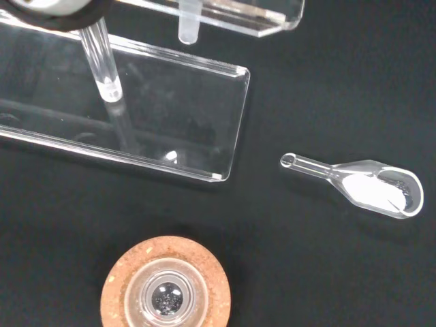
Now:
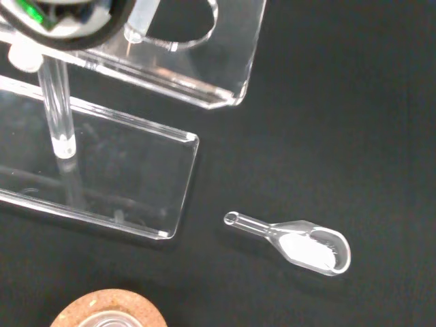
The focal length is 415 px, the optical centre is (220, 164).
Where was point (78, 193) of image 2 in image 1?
[127, 137]
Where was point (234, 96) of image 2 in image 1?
[288, 19]
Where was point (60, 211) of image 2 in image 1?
[112, 156]
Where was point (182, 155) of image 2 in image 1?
[233, 92]
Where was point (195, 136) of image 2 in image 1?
[245, 70]
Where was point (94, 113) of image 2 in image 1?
[136, 51]
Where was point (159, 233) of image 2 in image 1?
[213, 175]
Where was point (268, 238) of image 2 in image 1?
[329, 180]
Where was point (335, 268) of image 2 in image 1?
[406, 210]
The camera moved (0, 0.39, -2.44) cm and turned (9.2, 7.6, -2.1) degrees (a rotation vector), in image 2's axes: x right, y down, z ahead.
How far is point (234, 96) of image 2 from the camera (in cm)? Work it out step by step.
Same point in image 1: (288, 19)
Lens distortion: small
Corrected for the turn = (288, 19) rotated by (-9.2, -7.6, 2.1) degrees = (234, 93)
Shift in y = 93 - 96 = -3 px, too small to triangulate
Depth ~ 17.7 cm
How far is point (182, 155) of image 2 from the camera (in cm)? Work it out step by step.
Same point in image 1: (233, 92)
Lens distortion: small
Corrected for the turn = (233, 92) rotated by (-9.2, -7.6, 2.1) degrees = (179, 159)
Shift in y = 159 - 155 = 4 px, too small to triangulate
Depth ~ 35.8 cm
